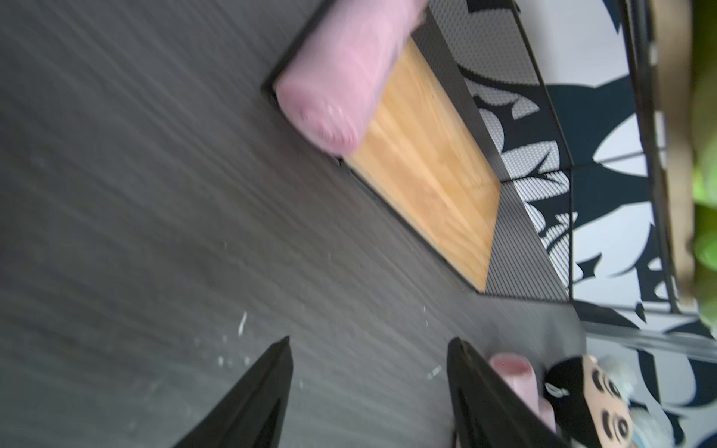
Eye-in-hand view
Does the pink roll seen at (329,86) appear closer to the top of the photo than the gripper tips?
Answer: Yes.
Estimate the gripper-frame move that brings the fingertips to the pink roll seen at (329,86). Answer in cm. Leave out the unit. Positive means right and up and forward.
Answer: [-1.8, 8.5, 7.9]
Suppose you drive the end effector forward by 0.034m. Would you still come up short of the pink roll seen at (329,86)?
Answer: Yes.
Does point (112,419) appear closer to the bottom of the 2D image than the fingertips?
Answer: Yes.
